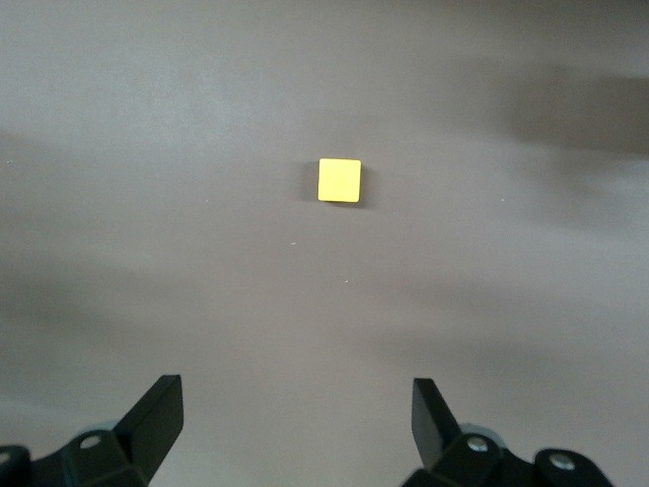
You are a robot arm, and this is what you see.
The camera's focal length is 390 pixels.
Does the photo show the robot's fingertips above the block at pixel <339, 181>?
no
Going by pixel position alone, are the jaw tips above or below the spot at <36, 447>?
above
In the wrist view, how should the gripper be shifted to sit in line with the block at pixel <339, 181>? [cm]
2.8 cm to the right, 10.0 cm up
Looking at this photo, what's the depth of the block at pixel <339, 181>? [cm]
47.3 cm
